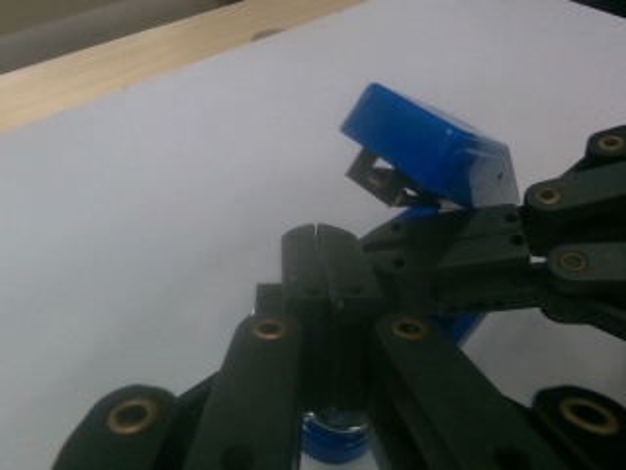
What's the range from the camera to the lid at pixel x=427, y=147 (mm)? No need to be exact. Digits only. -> 97
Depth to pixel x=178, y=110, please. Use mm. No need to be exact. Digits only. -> 238
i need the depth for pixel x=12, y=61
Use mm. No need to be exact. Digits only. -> 1118
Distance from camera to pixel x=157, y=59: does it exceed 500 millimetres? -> No
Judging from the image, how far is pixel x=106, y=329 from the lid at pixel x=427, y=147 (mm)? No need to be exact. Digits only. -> 125
